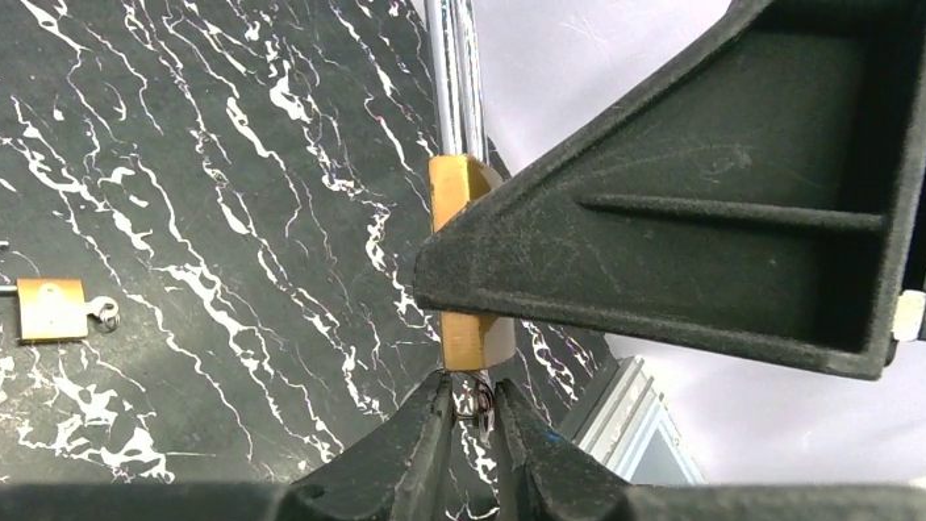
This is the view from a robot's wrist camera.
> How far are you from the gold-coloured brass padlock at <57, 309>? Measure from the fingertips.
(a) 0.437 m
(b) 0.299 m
(b) 0.299 m
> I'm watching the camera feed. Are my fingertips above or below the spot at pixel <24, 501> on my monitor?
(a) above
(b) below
(a) above
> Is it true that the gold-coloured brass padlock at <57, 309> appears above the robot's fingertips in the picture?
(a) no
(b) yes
(b) yes
